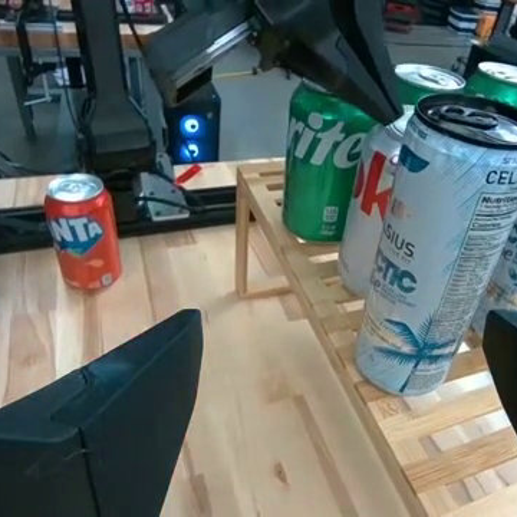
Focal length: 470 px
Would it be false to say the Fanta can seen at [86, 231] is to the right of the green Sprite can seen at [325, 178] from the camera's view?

yes

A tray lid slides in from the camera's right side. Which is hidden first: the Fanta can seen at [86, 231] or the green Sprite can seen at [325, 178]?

the green Sprite can

